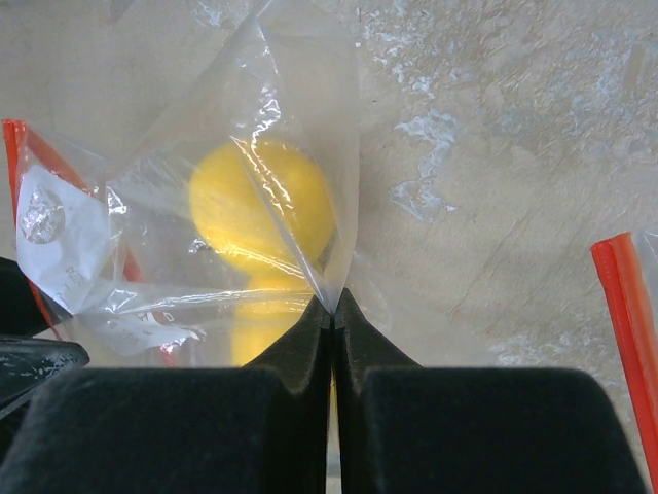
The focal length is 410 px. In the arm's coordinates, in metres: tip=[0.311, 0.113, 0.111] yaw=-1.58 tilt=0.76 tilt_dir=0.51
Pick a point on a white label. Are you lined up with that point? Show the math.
White label: at (63, 226)
Spot straight below the gripper: (406, 240)
Offset right in the picture ≈ -0.136 m
Offset up in the picture ≈ 0.019 m
Picture right, in the arm's axes = (cos(yaw), sin(yaw)) = (cos(-1.58), sin(-1.58)) = (-0.009, -1.000)
Picture up, in the arm's axes = (-sin(yaw), cos(yaw)) = (1.000, -0.009)
Move = offset right * picture right + offset up * picture up = -0.136 * (-0.009, -1.000) + 0.019 * (1.000, -0.009) = (0.020, 0.136) m
Goal = tip + move = (0.311, 0.113) + (0.020, 0.136) = (0.331, 0.249) m
Length of the move = sqrt(0.020^2 + 0.136^2) = 0.137 m
Lined up (within 0.02 m)? 0.137 >= 0.02, so no
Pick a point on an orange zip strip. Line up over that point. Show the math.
Orange zip strip: at (615, 257)
Spot straight below the gripper: (406, 240)
Offset right in the picture ≈ 0.089 m
Offset up in the picture ≈ 0.020 m (measured parallel to the ground, though from here the point appears below the landing spot)
Picture right, in the arm's axes = (cos(yaw), sin(yaw)) = (cos(-1.58), sin(-1.58)) = (-0.009, -1.000)
Picture up, in the arm's axes = (-sin(yaw), cos(yaw)) = (1.000, -0.009)
Move = offset right * picture right + offset up * picture up = 0.089 * (-0.009, -1.000) + 0.020 * (1.000, -0.009) = (0.019, -0.089) m
Goal = tip + move = (0.311, 0.113) + (0.019, -0.089) = (0.330, 0.024) m
Length of the move = sqrt(0.019^2 + (-0.089)^2) = 0.091 m
Lined up before moving (within 0.02 m)? 0.091 >= 0.02, so no
